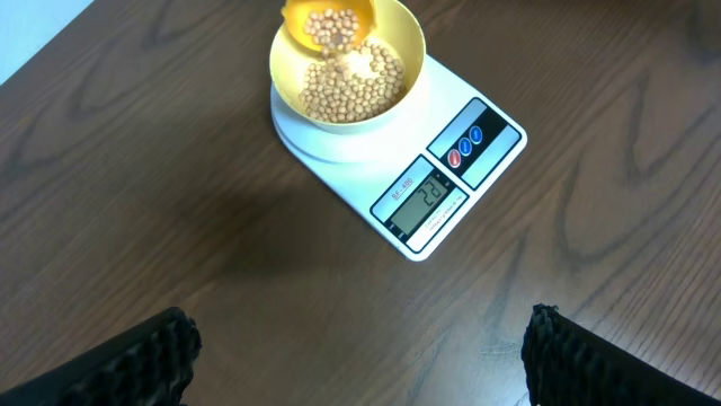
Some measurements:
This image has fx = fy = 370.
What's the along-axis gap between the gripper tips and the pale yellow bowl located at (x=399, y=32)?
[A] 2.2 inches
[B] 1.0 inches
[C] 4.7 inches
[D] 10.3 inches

D

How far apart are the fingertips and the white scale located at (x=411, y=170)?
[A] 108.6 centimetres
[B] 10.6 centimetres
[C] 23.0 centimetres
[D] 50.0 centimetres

C

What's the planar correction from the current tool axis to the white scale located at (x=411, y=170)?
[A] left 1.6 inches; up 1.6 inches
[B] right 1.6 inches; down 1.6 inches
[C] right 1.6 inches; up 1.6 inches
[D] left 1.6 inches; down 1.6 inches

B

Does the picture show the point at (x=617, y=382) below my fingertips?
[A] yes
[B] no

A

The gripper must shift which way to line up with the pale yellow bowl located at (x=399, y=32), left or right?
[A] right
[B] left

A

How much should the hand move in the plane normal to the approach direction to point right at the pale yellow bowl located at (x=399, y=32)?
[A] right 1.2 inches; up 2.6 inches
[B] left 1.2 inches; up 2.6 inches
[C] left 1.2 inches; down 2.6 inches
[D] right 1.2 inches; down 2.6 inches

A

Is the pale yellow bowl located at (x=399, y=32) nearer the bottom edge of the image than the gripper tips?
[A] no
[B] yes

A

